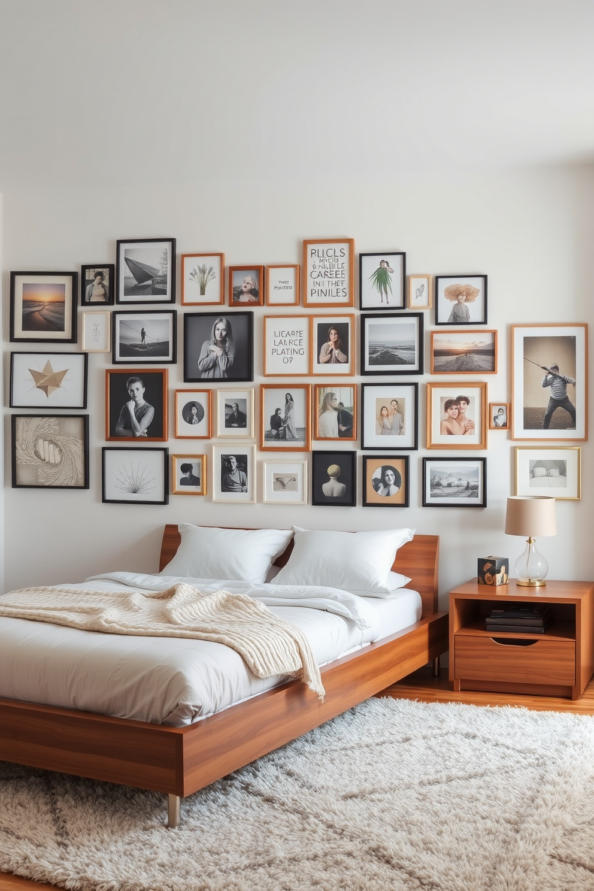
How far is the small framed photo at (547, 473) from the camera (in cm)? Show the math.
Endpoints: (514, 473), (580, 473)
Real size: about 35.4 cm
Size in pixels = 580 - 514 = 66 px
Focal length: about 840 px
Depth = focal length * real size / size in pixels = 840 * 35.4 / 66 = 450.5 cm
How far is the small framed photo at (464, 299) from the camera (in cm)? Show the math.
Endpoints: (434, 299), (486, 299)
Real size: about 28.7 cm
Size in pixels = 486 - 434 = 52 px
Depth = focal length * real size / size in pixels = 840 * 28.7 / 52 = 463.6 cm
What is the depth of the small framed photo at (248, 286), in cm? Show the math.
Endpoints: (246, 266), (246, 306)
Real size: about 23.1 cm
Size in pixels = 306 - 266 = 40 px
Depth = focal length * real size / size in pixels = 840 * 23.1 / 40 = 485.1 cm
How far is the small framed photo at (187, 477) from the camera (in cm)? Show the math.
Endpoints: (189, 454), (189, 494)
Real size: about 23.8 cm
Size in pixels = 494 - 454 = 40 px
Depth = focal length * real size / size in pixels = 840 * 23.8 / 40 = 499.8 cm
